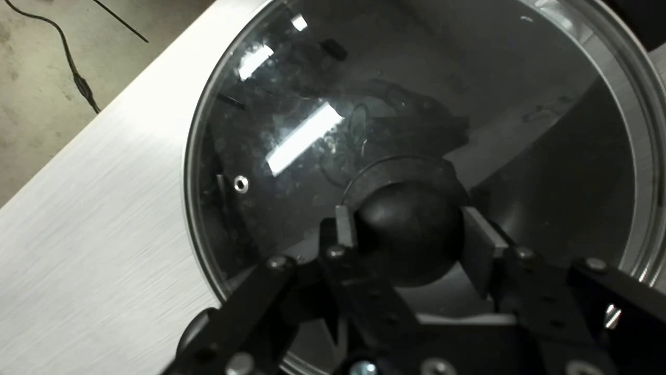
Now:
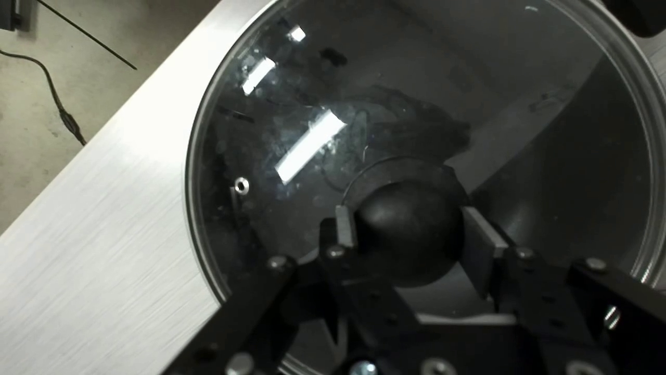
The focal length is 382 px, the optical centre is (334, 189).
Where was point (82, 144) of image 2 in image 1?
[94, 109]
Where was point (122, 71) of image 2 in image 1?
[136, 40]
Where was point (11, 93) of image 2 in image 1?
[27, 53]
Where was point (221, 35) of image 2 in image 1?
[227, 24]
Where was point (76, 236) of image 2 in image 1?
[79, 209]
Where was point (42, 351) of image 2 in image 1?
[43, 313]
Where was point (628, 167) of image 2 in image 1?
[609, 194]
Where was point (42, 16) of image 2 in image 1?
out of view
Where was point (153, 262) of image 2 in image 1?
[150, 239]
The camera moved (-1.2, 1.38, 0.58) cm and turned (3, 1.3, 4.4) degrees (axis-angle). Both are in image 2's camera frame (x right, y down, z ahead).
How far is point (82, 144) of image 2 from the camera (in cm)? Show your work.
Same point in image 1: (94, 109)
Lens distortion: small
Corrected for the turn = (94, 109) rotated by (-3, -1.3, -4.4) degrees = (79, 148)
Shift in y = 148 - 144 = 4 px, too small to triangulate
Depth by eye ≈ 131.5 cm
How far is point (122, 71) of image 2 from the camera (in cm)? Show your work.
Same point in image 1: (136, 40)
Lens distortion: small
Corrected for the turn = (136, 40) rotated by (-3, -1.3, -4.4) degrees = (118, 77)
Shift in y = 77 - 71 = 6 px, too small to triangulate
Depth by eye ≈ 123.8 cm
